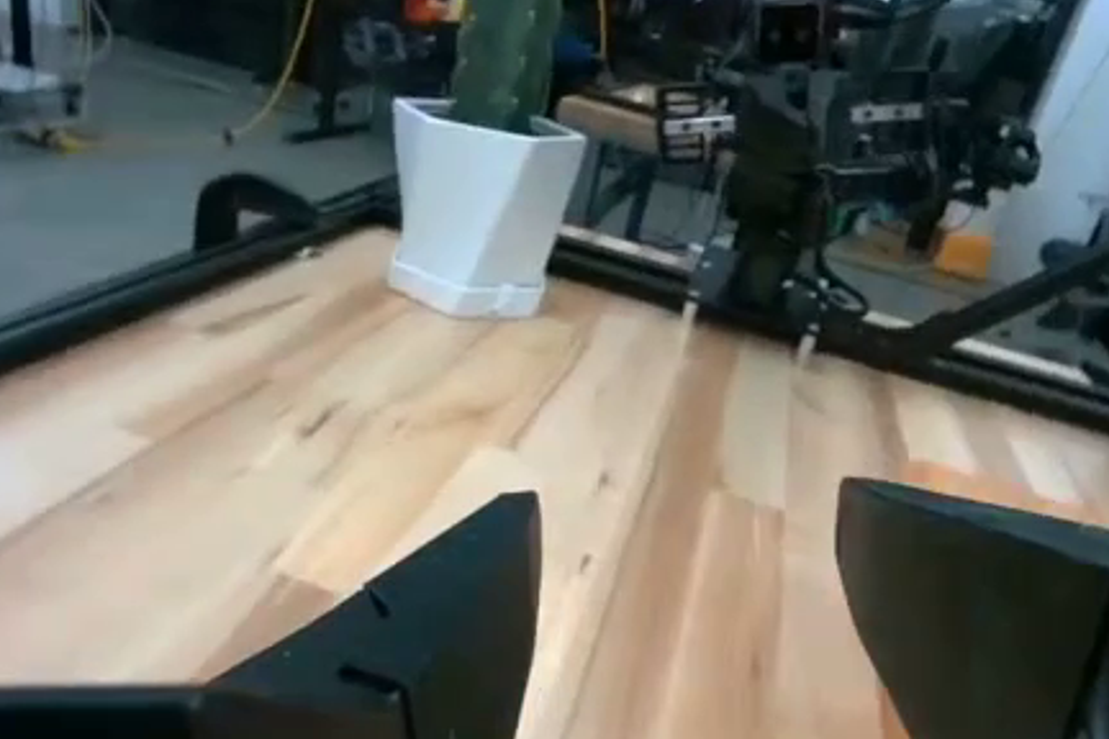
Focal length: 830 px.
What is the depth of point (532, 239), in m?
0.65
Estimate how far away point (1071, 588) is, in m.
0.07
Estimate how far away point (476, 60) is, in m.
0.59
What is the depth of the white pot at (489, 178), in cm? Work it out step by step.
Physical size ≈ 14.4 cm
Opposite edges: (452, 315), (488, 128)
Apparent size = √((488 - 452)² + (315 - 128)²) = 190 px
Depth = focal length × physical size / apparent size = 830 × 14.4 / 190 = 62.9 cm
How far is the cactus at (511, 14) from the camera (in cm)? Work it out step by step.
Physical size ≈ 6.6 cm
Opposite edges: (465, 7), (559, 22)
Apparent size = √((559 - 465)² + (22 - 7)²) = 95 px
Depth = focal length × physical size / apparent size = 830 × 6.6 / 95 = 57.7 cm
